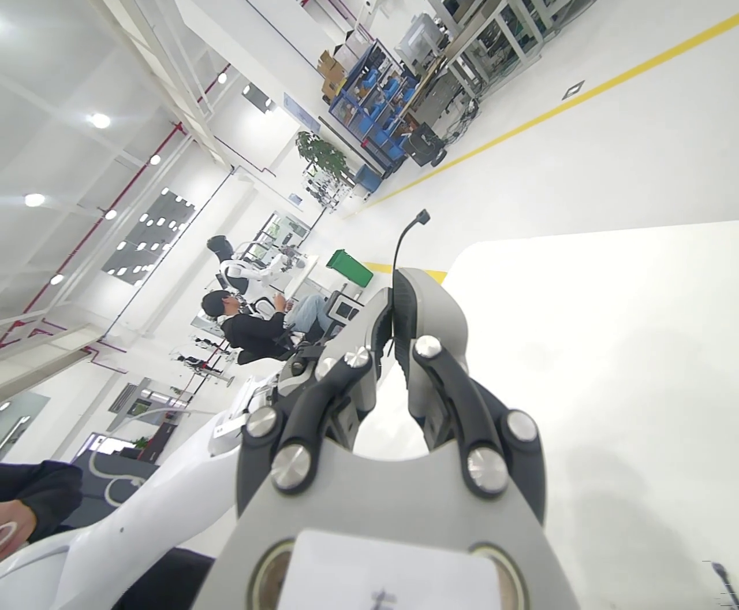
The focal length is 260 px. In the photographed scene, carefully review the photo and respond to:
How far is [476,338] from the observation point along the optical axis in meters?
0.421

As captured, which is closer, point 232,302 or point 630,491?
point 630,491

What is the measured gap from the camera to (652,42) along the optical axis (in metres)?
1.500

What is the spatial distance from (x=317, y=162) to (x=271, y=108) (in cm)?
197.3

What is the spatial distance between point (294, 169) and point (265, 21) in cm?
252.0

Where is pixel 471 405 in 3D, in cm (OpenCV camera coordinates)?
(2.1, 3.2, 6.7)

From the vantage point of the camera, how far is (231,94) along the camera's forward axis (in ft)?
18.886

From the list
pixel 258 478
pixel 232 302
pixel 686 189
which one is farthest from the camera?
pixel 232 302

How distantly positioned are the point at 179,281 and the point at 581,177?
23.052ft

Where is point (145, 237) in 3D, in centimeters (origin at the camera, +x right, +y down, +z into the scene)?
(-535.7, -104.7, 560.3)

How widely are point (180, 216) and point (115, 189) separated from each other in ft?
3.792

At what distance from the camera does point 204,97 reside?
5.567m

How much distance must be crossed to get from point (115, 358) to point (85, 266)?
80.40 inches

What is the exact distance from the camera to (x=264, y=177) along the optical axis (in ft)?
19.981

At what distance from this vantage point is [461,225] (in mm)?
2063

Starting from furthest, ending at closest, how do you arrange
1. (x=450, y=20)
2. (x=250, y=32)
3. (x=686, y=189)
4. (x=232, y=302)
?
(x=250, y=32)
(x=450, y=20)
(x=232, y=302)
(x=686, y=189)

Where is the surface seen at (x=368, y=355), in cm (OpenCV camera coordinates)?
(-0.8, 2.4, 8.8)

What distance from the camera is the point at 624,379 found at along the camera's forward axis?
252 mm

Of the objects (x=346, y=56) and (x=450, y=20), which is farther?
(x=346, y=56)

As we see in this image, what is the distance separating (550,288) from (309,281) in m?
2.711

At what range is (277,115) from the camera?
610.6 cm

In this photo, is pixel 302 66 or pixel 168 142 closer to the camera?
pixel 302 66

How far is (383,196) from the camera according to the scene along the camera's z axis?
467.7 cm
